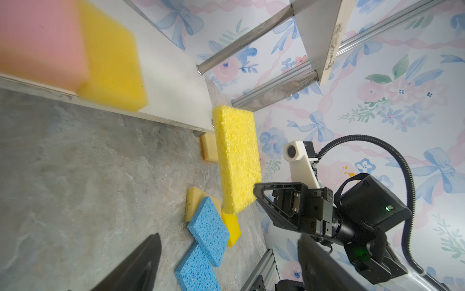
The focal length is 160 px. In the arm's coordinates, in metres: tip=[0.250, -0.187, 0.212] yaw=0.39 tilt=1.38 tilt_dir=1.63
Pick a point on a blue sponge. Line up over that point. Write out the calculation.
Blue sponge: at (207, 227)
Spot straight below the gripper: (61, 272)
Offset right in the image ≈ 0.197 m
Offset up in the image ≈ 0.089 m
Image right, in the arm's axes = (cos(yaw), sin(yaw)) = (cos(0.39), sin(0.39)) = (0.925, 0.380)
Image up, in the arm's axes = (-sin(yaw), cos(yaw)) = (-0.380, 0.925)
Move = offset right · image right + offset up · image up = 0.197 · (0.925, 0.380) + 0.089 · (-0.380, 0.925) = (0.148, 0.157) m
Goal = tip + move = (0.250, -0.187) + (0.148, 0.157) = (0.398, -0.030) m
Distance to move = √(0.148² + 0.157²) = 0.216 m
Lined up already (within 0.02 m)? 0.216 ≥ 0.02, so no
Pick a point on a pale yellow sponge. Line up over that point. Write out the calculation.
Pale yellow sponge: at (233, 121)
Spot straight below the gripper: (61, 272)
Offset right in the image ≈ 0.028 m
Offset up in the image ≈ 0.137 m
Image right, in the arm's axes = (cos(yaw), sin(yaw)) = (cos(0.39), sin(0.39)) = (0.925, 0.380)
Image up, in the arm's axes = (-sin(yaw), cos(yaw)) = (-0.380, 0.925)
Move = offset right · image right + offset up · image up = 0.028 · (0.925, 0.380) + 0.137 · (-0.380, 0.925) = (-0.026, 0.137) m
Goal = tip + move = (0.250, -0.187) + (-0.026, 0.137) = (0.224, -0.050) m
Distance to move = √((-0.026)² + 0.137²) = 0.139 m
Lined up already (within 0.02 m)? 0.139 ≥ 0.02, so no
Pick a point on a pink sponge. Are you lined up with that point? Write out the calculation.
Pink sponge: at (42, 55)
Spot straight below the gripper: (61, 272)
Offset right in the image ≈ -0.123 m
Offset up in the image ≈ 0.120 m
Image right, in the arm's axes = (cos(yaw), sin(yaw)) = (cos(0.39), sin(0.39)) = (0.925, 0.380)
Image up, in the arm's axes = (-sin(yaw), cos(yaw)) = (-0.380, 0.925)
Move = offset right · image right + offset up · image up = -0.123 · (0.925, 0.380) + 0.120 · (-0.380, 0.925) = (-0.159, 0.064) m
Goal = tip + move = (0.250, -0.187) + (-0.159, 0.064) = (0.091, -0.123) m
Distance to move = √((-0.159)² + 0.064²) = 0.171 m
Lined up (within 0.02 m)? 0.171 ≥ 0.02, so no
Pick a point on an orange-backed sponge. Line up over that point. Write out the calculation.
Orange-backed sponge: at (113, 87)
Spot straight below the gripper: (61, 272)
Offset right in the image ≈ -0.074 m, after correcting for the viewing angle (in raw pixels, the point is right of the landing spot)
Offset up in the image ≈ 0.149 m
Image right, in the arm's axes = (cos(yaw), sin(yaw)) = (cos(0.39), sin(0.39)) = (0.925, 0.380)
Image up, in the arm's axes = (-sin(yaw), cos(yaw)) = (-0.380, 0.925)
Move = offset right · image right + offset up · image up = -0.074 · (0.925, 0.380) + 0.149 · (-0.380, 0.925) = (-0.125, 0.110) m
Goal = tip + move = (0.250, -0.187) + (-0.125, 0.110) = (0.125, -0.077) m
Distance to move = √((-0.125)² + 0.110²) = 0.167 m
Lined up already (within 0.02 m)? 0.167 ≥ 0.02, so no
